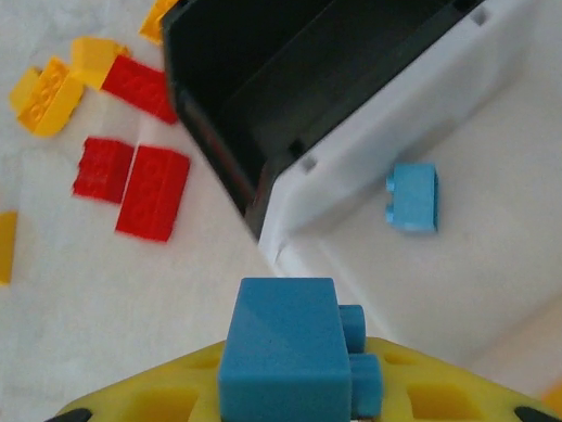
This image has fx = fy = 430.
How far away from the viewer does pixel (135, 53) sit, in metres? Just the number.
0.351
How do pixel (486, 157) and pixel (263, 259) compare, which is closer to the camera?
pixel (486, 157)
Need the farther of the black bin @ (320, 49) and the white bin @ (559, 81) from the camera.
black bin
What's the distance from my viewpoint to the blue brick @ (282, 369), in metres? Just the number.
0.063
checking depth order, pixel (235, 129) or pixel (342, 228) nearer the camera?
pixel (342, 228)
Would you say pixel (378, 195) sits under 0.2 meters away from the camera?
nope
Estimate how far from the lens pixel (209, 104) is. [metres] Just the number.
0.294
